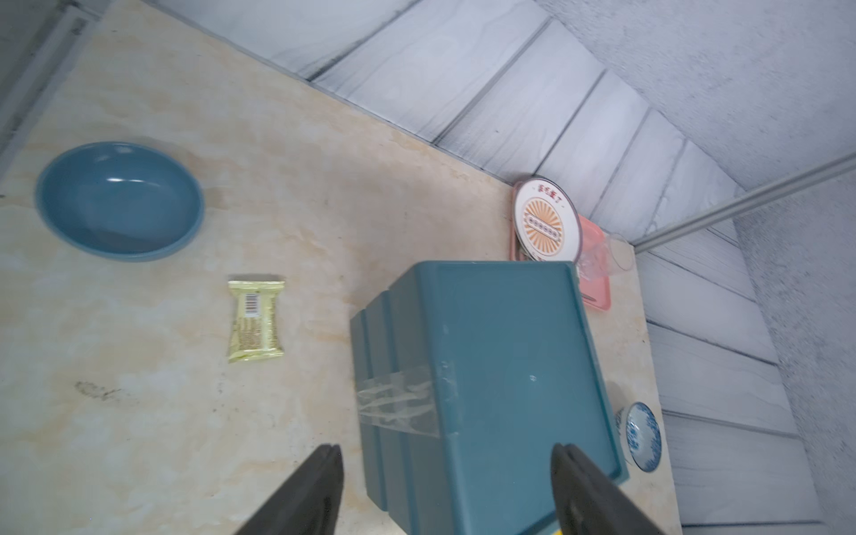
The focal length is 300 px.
What offset, measured in the gripper's frame, separates the fingertips from the blue bowl at [120, 201], in centimetres? Format: JSON Count right and up and forward as positive. Answer: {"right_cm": -33.6, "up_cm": 1.6, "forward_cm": 25.8}
How far would the fingers have to move in a straight line to touch the teal box at [477, 370], in centimetres? Format: JSON Answer: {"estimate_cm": 13.6}
